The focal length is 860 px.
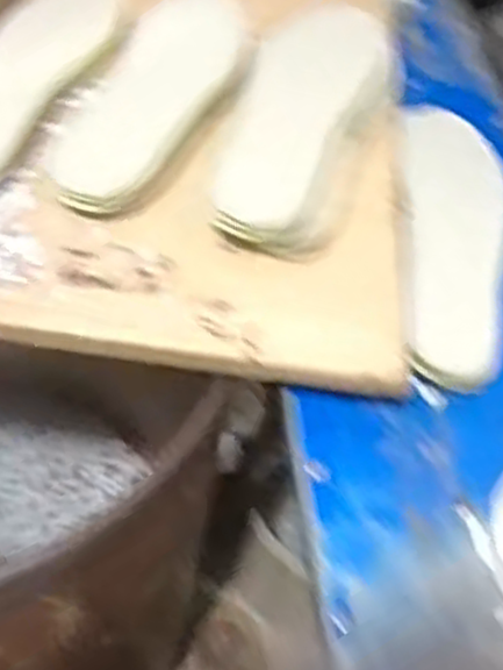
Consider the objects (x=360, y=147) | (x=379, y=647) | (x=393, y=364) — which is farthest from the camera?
(x=360, y=147)

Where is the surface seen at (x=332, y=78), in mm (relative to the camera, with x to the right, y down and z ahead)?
(63, -198, 652)

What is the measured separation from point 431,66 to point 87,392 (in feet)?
2.086

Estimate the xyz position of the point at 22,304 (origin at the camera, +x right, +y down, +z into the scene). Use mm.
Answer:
(-146, -20, 547)

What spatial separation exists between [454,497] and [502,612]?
70 mm

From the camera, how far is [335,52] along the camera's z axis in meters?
0.665

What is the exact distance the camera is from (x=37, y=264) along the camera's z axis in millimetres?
560

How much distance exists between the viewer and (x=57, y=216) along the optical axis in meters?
0.581

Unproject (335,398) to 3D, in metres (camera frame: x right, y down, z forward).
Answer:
(0.054, 0.040, 0.592)

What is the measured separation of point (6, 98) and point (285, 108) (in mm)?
210

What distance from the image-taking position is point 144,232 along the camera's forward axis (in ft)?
1.917

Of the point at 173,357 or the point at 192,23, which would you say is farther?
the point at 192,23

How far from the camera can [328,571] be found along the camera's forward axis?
1.706 ft

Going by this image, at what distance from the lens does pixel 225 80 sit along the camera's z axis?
64.5 centimetres

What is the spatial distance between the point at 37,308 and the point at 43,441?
651mm

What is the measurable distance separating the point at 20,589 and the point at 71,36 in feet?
1.345

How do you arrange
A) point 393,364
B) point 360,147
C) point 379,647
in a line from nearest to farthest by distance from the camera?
point 379,647 → point 393,364 → point 360,147

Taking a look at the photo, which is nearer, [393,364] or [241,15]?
[393,364]

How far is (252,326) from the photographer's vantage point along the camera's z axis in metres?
0.560

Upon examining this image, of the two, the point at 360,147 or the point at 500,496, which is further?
the point at 360,147

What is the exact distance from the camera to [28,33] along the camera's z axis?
64.5 cm

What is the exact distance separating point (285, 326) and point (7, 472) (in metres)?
0.687

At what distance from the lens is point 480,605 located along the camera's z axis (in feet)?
1.692
